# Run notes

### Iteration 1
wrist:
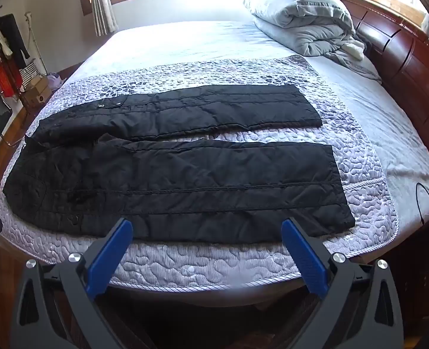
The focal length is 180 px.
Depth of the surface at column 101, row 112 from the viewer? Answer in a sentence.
It's roughly 41.5 cm from the lens.

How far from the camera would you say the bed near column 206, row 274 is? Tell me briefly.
Roughly 25.0 cm.

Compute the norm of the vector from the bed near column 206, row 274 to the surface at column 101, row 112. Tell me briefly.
About 47.2 cm apart.

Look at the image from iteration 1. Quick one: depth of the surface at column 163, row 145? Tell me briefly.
Estimated at 36.1 cm.


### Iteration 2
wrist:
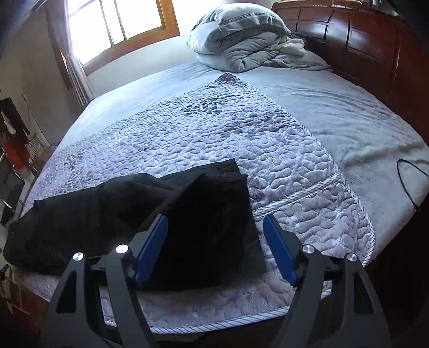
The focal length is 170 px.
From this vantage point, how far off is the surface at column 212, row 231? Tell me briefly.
Close to 17.7 cm.


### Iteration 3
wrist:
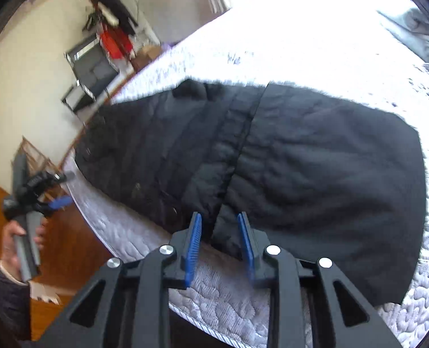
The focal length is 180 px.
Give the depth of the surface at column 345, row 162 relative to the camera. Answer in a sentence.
The surface at column 345, row 162 sits about 11.1 cm away.


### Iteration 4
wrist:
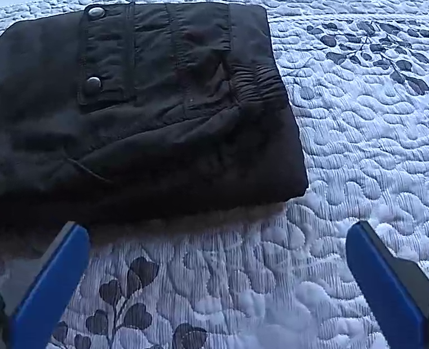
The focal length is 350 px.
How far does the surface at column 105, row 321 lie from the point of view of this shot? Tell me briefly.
Looks like 22.2 cm.

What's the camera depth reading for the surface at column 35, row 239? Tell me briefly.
Maybe 25.4 cm.

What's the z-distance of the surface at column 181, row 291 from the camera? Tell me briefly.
Estimated at 23.3 cm.

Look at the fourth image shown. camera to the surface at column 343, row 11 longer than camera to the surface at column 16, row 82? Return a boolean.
True

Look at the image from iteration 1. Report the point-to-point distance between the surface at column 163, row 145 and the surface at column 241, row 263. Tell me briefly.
~26.6 cm

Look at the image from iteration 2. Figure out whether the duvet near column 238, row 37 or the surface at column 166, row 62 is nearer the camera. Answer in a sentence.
Pretty sure it's the duvet near column 238, row 37.

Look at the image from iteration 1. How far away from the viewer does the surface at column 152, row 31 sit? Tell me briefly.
Close to 91.6 cm.

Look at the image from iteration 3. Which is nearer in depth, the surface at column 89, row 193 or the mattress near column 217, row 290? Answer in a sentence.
The mattress near column 217, row 290 is nearer the lens.

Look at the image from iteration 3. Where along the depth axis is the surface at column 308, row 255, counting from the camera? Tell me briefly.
10.6 cm or so.

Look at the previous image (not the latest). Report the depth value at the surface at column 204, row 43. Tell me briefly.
Estimated at 54.0 cm.

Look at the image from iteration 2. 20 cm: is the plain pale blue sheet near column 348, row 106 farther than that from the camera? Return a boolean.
True

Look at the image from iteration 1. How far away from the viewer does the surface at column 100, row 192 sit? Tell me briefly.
29.7 cm from the camera.

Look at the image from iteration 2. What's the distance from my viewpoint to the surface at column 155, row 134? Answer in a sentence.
The camera is 43.7 cm from the surface at column 155, row 134.

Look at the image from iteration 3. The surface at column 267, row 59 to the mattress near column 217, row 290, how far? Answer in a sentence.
My estimate is 46.0 cm.

